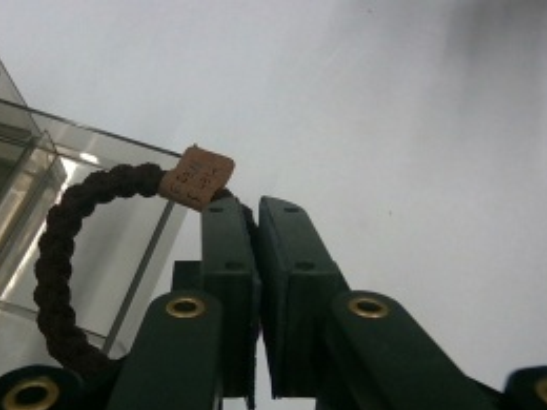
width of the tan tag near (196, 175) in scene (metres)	0.011
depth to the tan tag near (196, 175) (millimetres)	102
